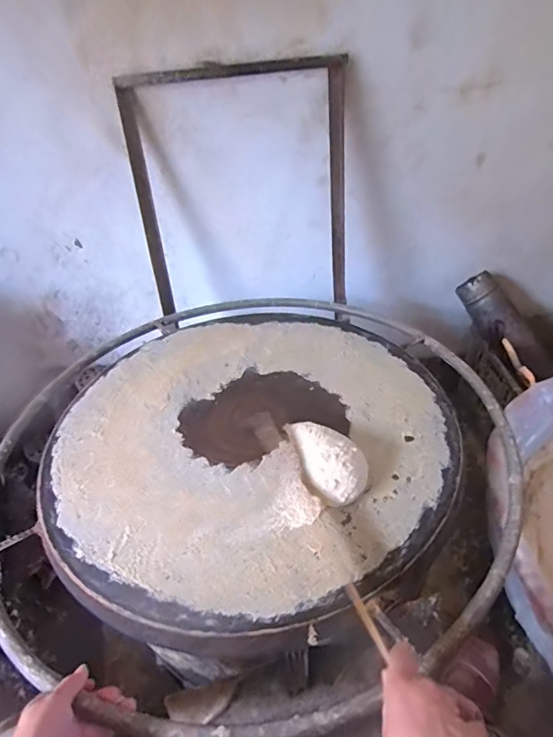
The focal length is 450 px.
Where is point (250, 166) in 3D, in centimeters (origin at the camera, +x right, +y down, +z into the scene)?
(-5.7, -44.6, 102.3)

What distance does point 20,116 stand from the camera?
0.92 metres

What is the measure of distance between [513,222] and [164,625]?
119.8 centimetres

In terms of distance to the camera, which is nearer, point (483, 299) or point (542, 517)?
point (542, 517)

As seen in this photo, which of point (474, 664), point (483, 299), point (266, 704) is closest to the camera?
point (266, 704)

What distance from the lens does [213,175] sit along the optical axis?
1.02m

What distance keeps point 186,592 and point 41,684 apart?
0.572 ft

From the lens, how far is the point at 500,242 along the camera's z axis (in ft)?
3.95

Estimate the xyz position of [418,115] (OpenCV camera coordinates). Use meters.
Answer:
(0.306, -0.544, 0.994)

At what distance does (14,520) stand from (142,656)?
0.44 m

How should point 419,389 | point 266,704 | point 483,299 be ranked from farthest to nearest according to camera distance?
point 483,299
point 419,389
point 266,704

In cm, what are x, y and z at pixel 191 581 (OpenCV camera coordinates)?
(-10.1, 25.5, 52.6)

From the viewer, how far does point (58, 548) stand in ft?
1.90

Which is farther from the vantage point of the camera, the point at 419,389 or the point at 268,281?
the point at 268,281

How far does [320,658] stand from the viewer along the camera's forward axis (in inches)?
21.99

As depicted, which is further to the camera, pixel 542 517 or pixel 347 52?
pixel 347 52

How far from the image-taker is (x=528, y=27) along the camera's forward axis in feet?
2.97

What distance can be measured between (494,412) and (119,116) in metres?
0.91

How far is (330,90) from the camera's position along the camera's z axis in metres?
0.94

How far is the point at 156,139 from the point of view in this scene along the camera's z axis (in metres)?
0.96

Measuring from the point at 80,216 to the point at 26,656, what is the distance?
0.89 meters

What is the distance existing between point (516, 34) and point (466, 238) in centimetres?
42.3

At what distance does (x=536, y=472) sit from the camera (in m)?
0.88
